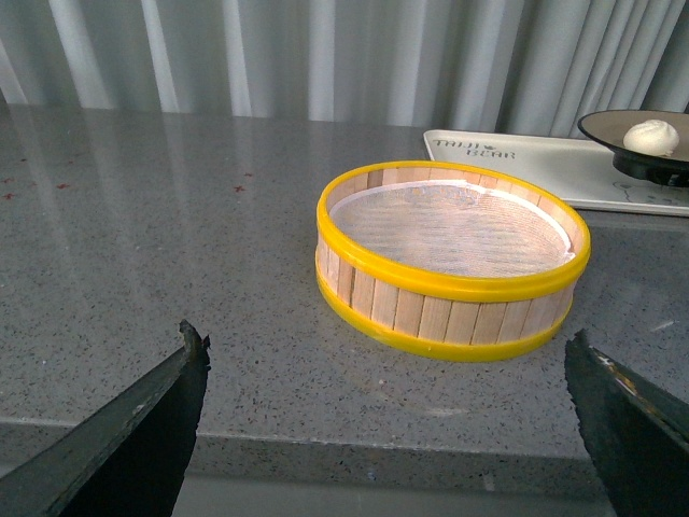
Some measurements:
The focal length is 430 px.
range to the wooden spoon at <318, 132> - wooden spoon not found
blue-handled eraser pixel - not in frame
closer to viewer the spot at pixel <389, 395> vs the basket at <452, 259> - the spot at pixel <389, 395>
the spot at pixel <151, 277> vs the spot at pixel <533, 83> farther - the spot at pixel <533, 83>
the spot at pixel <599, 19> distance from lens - 69 centimeters
